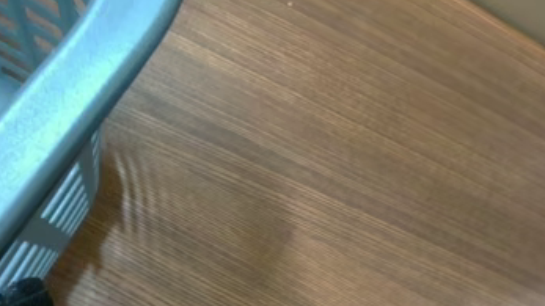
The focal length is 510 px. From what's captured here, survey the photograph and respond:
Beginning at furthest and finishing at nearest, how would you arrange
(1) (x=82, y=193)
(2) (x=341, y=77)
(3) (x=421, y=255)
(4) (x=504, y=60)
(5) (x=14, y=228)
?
1. (4) (x=504, y=60)
2. (2) (x=341, y=77)
3. (3) (x=421, y=255)
4. (1) (x=82, y=193)
5. (5) (x=14, y=228)

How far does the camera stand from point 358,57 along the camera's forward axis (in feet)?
1.446

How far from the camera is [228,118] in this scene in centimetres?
40.5

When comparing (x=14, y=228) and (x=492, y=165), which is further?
(x=492, y=165)

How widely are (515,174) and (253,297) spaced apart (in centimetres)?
25.2

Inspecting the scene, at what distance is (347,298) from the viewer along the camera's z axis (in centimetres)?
38.4

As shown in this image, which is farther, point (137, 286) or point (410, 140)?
point (410, 140)

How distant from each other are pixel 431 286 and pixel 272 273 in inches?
4.99

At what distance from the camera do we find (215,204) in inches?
15.17

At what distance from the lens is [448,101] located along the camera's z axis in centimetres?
44.5

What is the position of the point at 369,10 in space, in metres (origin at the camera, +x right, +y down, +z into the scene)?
(0.090, -0.131, 0.456)

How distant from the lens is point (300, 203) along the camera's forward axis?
0.397 m

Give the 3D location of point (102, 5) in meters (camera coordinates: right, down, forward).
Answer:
(-0.037, -0.032, 0.112)

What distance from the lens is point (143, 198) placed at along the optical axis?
1.237 ft

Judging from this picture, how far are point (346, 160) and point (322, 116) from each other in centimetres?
4.1

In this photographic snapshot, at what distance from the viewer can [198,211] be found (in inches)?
15.03

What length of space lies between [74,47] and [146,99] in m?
0.294

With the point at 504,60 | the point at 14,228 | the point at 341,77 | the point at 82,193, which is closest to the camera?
the point at 14,228

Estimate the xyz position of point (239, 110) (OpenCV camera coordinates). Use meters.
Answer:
(-0.025, -0.034, 0.408)

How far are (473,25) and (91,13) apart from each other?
0.439 meters

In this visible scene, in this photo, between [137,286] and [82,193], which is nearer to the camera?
[82,193]

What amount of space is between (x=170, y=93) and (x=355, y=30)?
0.172m

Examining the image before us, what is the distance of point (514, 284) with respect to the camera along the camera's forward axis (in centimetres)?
41.1
